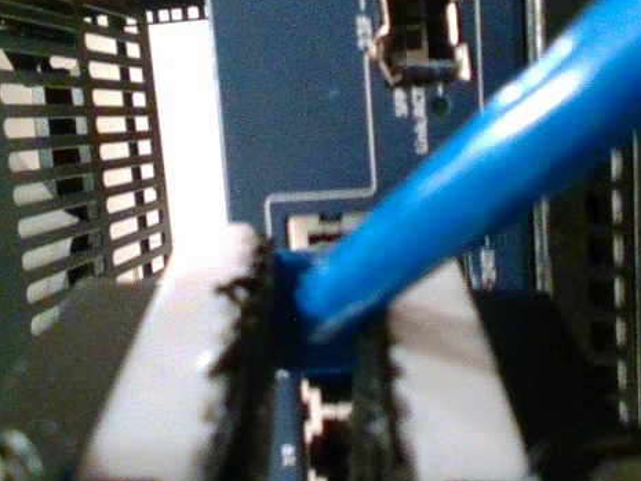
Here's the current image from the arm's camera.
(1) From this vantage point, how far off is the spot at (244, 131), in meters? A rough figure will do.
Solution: The camera is 0.13 m from the spot at (244, 131).
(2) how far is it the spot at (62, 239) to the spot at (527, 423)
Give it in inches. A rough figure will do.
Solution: Approximately 15 in.
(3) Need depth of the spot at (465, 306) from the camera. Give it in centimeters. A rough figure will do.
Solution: Looks like 9 cm.
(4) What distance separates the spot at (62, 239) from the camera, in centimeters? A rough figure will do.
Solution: Looks like 42 cm.
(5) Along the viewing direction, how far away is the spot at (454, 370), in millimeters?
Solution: Somewhere near 76 mm.
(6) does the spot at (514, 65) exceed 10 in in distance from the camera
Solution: No.
